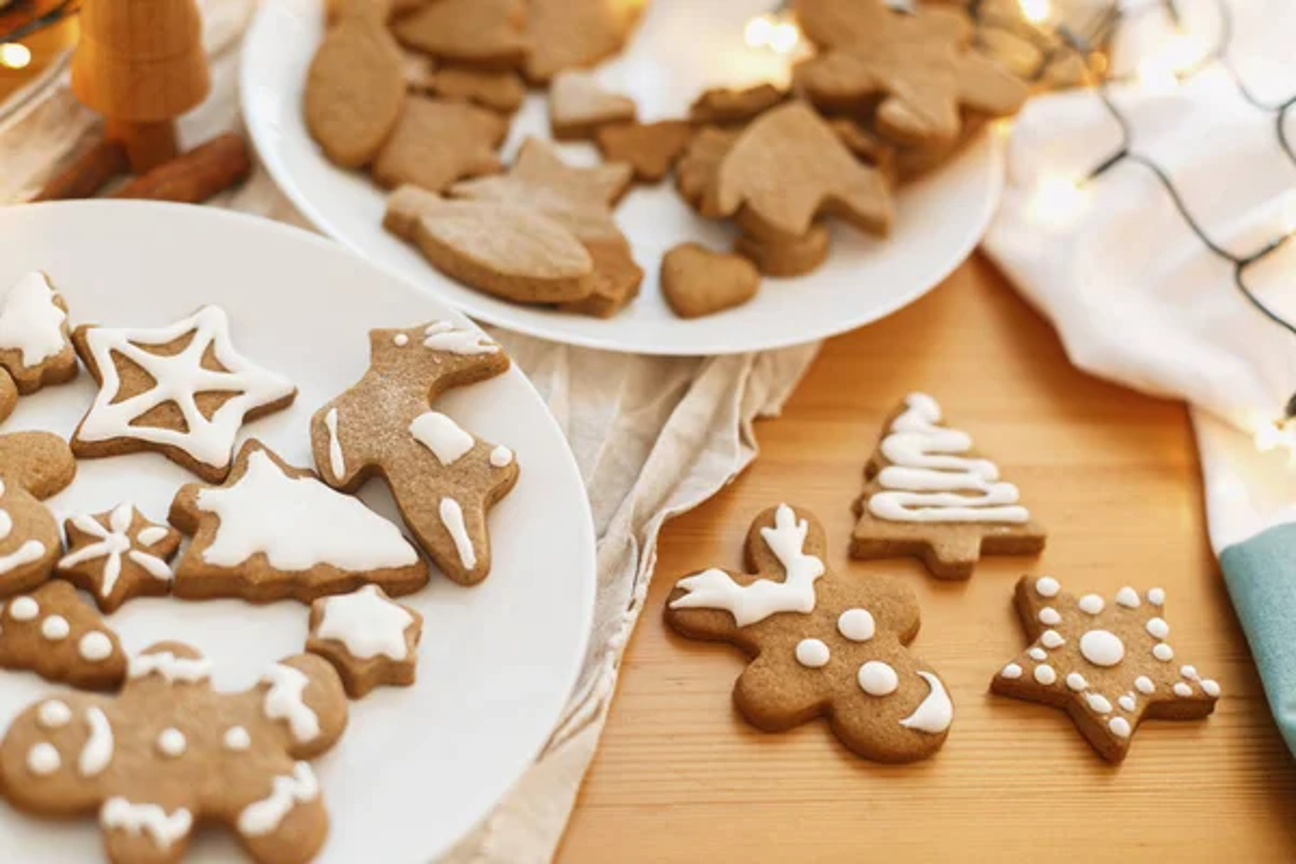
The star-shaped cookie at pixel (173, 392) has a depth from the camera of 26 inches.
